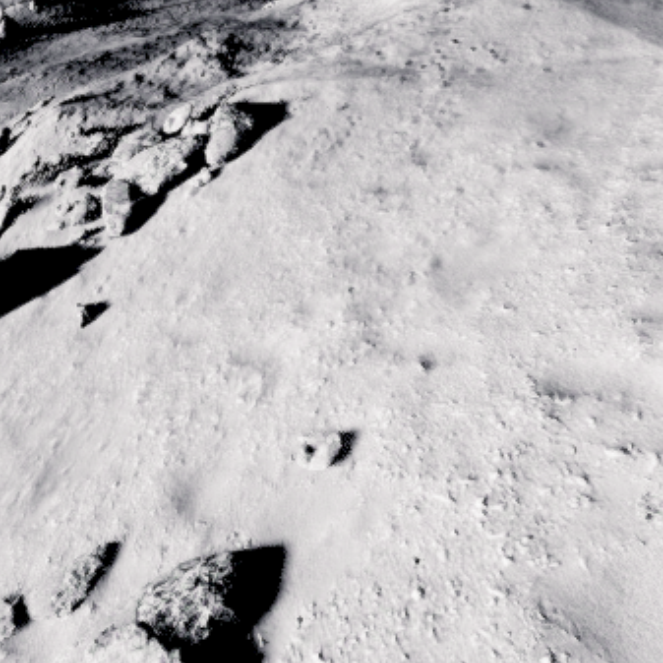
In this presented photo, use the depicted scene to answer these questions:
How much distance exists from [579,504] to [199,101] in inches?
623

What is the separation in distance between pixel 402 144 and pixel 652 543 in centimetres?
866

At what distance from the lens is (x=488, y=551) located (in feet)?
17.7

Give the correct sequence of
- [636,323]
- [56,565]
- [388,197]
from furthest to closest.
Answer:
[388,197]
[56,565]
[636,323]

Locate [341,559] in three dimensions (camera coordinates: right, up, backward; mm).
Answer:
(18, -1884, -5871)

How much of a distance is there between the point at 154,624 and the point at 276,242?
6.84 metres

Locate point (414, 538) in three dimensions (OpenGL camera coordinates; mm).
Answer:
(610, -1638, -5766)

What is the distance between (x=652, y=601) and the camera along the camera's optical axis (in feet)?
15.4

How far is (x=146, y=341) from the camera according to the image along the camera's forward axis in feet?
33.8

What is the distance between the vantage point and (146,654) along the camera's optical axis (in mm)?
5471

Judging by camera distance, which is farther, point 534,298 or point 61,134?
point 61,134

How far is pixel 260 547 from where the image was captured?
20.7 feet

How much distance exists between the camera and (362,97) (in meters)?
14.2

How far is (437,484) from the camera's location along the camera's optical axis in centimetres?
608

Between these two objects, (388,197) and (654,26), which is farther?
(654,26)

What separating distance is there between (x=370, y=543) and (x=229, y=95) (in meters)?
13.9

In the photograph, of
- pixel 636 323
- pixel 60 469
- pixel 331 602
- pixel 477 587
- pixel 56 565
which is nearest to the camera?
pixel 477 587

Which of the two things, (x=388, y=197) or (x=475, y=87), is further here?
(x=475, y=87)

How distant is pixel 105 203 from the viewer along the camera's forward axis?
1421cm

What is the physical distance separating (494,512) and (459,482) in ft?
1.45

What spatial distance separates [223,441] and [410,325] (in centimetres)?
265

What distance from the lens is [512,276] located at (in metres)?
8.06

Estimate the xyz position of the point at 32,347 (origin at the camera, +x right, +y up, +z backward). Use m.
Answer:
(-6.00, -0.33, -11.98)
